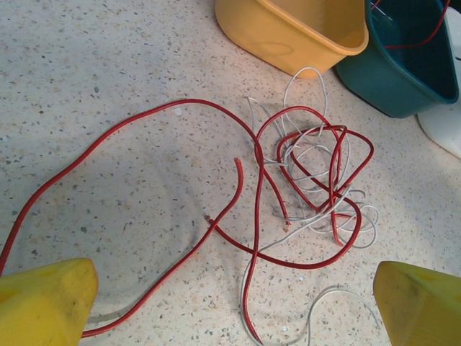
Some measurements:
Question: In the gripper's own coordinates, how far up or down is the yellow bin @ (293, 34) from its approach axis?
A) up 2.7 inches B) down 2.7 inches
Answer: A)

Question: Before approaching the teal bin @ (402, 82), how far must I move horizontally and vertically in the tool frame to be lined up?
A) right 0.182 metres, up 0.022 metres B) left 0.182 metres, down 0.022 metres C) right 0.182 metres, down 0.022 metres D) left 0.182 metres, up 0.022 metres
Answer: A)

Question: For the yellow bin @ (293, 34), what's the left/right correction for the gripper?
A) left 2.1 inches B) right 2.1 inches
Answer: B)

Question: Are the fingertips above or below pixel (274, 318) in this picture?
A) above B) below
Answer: A)

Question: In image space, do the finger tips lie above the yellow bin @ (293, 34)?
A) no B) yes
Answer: A)

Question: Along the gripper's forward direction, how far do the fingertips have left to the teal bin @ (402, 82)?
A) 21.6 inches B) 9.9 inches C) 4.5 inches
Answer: B)

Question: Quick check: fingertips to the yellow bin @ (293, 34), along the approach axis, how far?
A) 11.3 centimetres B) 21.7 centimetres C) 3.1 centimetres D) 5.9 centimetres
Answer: B)

